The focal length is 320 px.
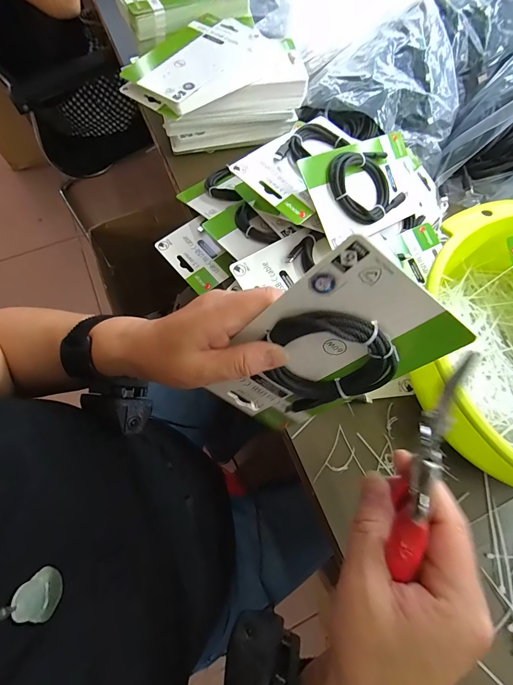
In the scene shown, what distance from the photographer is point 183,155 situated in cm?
48.2

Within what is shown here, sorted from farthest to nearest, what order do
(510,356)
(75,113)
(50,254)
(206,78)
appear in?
(50,254) > (75,113) > (206,78) > (510,356)

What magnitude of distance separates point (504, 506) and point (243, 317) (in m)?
0.321

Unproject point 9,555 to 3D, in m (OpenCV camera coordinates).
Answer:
(-0.127, 0.110, 0.167)

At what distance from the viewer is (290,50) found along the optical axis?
0.460m

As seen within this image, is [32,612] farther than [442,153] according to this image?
No

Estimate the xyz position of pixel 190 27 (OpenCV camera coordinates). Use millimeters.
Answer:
(-90, -428, 442)

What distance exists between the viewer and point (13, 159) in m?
1.394

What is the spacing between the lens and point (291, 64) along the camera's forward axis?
1.466 ft

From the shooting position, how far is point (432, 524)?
6.46 inches

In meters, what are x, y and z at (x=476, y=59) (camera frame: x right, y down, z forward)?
(0.287, -0.370, 0.424)

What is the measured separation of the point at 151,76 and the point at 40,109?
2.098 feet

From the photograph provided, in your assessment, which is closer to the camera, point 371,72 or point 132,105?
point 371,72

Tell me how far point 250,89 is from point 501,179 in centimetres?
35.5

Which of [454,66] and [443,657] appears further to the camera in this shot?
[454,66]

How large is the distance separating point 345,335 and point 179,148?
43.4 cm

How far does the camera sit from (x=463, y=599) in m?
0.144

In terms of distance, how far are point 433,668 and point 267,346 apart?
0.543ft

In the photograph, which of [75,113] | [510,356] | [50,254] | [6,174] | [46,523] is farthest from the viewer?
[6,174]

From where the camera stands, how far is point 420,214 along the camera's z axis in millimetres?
422

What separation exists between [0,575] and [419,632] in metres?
0.200

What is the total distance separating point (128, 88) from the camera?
41.1 cm

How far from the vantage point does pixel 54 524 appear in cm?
19.3
